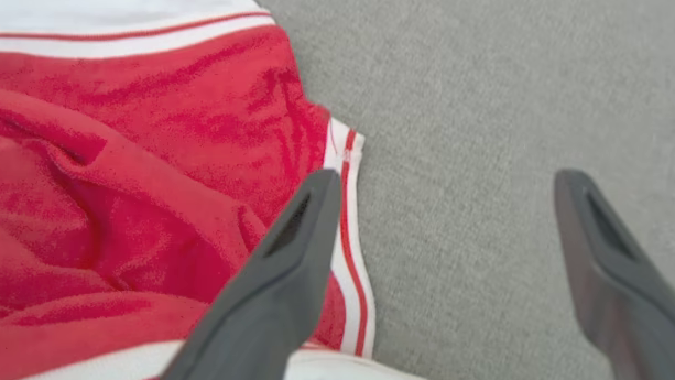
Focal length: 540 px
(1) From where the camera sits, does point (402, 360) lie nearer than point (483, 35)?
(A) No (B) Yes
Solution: (B) Yes
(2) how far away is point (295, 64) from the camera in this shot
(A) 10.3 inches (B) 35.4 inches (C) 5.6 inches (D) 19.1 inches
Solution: (A) 10.3 inches
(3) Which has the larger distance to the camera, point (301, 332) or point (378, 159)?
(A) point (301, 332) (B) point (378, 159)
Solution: (B) point (378, 159)
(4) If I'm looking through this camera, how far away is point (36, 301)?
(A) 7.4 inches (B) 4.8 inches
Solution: (A) 7.4 inches
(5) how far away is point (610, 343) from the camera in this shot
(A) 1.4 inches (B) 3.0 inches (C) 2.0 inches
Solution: (B) 3.0 inches
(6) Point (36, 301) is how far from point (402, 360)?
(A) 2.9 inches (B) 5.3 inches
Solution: (B) 5.3 inches
